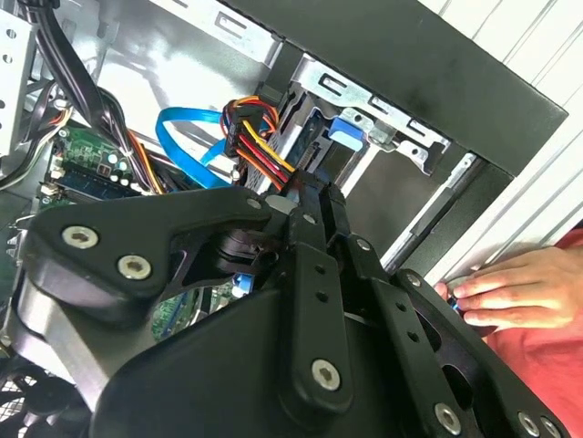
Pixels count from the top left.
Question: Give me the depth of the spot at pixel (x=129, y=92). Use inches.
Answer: 12 inches.

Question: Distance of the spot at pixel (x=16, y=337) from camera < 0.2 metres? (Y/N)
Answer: Y.

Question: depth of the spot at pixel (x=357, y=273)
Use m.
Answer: 0.11 metres.

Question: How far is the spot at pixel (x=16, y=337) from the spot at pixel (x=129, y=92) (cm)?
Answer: 28 centimetres.

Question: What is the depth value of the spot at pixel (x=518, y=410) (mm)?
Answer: 81 millimetres.

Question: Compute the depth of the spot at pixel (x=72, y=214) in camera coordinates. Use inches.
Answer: 3 inches.

